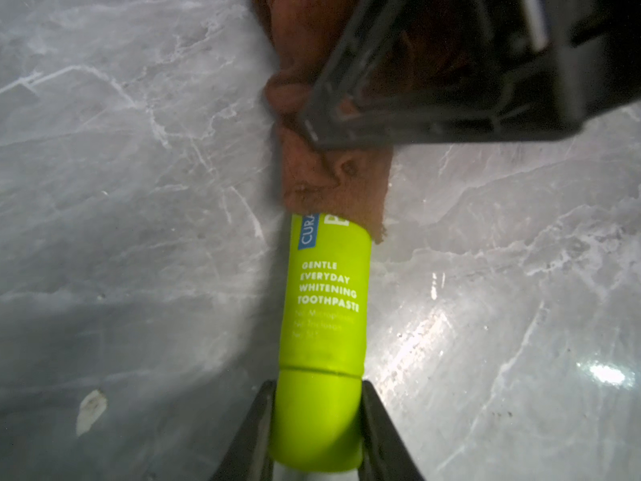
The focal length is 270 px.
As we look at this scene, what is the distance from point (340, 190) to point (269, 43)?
102 mm

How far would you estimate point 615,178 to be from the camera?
0.556 ft

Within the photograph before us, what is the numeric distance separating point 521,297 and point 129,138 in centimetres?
20.7

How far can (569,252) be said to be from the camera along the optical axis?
15.0cm

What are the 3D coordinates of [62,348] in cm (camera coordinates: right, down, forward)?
(-9.8, 3.8, 10.2)

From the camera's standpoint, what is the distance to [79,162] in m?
0.120

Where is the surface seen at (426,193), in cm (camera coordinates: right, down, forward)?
(5.7, -2.4, 14.4)

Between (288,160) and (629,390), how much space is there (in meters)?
0.202

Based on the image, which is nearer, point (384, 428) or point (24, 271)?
point (384, 428)

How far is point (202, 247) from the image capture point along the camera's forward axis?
0.390 feet

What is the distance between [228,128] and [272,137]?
22 millimetres

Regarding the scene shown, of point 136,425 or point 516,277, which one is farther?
point 516,277

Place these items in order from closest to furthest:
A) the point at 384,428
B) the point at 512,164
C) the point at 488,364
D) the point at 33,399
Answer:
the point at 384,428 < the point at 33,399 < the point at 488,364 < the point at 512,164

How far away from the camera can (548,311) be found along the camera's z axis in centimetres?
13.9

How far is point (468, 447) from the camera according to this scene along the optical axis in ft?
0.379

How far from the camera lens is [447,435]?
115mm

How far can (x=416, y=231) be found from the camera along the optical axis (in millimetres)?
137

